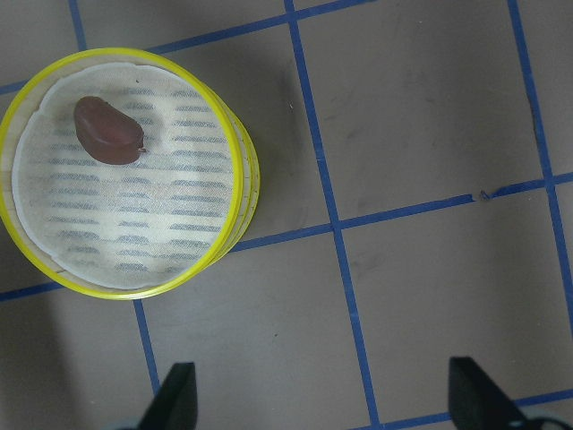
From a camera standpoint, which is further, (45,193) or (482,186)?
(482,186)

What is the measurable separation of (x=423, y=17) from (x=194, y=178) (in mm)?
303

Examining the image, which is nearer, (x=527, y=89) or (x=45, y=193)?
(x=45, y=193)

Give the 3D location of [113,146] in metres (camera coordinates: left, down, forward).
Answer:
(0.155, -0.057, 0.358)

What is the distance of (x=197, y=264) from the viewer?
1.176ft

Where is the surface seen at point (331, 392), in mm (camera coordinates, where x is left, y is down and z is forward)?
(-46, 208, 476)

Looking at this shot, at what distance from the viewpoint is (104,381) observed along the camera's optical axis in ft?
1.61

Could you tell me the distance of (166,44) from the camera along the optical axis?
46.7 centimetres

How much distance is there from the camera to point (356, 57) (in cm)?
45.7

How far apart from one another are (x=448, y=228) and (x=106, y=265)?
0.36m

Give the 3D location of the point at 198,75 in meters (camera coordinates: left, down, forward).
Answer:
(0.106, -0.154, 0.467)

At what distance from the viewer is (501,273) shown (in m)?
0.46

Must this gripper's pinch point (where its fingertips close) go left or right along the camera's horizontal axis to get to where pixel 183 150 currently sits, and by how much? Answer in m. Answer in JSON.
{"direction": "left", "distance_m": 0.111}

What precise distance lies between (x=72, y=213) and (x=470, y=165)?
41.3cm

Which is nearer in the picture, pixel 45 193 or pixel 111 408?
pixel 45 193

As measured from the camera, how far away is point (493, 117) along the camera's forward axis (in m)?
0.45

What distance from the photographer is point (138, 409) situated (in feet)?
1.61

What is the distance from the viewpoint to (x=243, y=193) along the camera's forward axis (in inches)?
14.19

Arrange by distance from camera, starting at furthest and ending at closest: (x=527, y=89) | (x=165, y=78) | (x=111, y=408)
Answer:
(x=111, y=408)
(x=527, y=89)
(x=165, y=78)

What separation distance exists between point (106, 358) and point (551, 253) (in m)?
0.52

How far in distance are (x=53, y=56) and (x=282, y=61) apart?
0.27m

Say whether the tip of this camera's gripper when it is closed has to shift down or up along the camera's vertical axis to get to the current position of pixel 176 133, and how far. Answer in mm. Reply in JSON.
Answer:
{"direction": "up", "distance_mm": 133}

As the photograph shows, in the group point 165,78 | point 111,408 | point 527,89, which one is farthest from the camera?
point 111,408

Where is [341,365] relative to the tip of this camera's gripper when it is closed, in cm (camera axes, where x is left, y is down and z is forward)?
(-4.6, 11.6, 31.4)

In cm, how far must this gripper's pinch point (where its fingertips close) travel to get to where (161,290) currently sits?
23.4

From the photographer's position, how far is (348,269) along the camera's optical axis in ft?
1.54

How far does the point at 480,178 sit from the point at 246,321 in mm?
307
